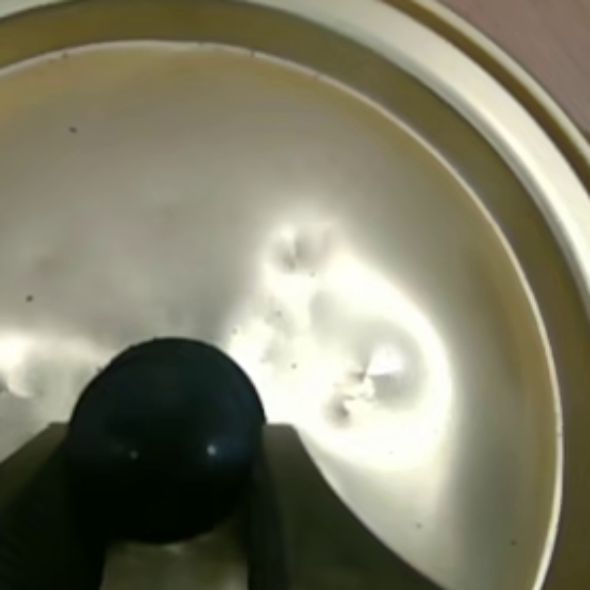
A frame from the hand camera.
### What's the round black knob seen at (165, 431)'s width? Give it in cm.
Around 2.6 cm

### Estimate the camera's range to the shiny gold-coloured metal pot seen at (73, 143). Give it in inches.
Around 5.2 in

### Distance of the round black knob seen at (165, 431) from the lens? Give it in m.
Around 0.108 m

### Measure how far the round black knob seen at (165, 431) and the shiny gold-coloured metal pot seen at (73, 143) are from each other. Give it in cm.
Around 5.0 cm

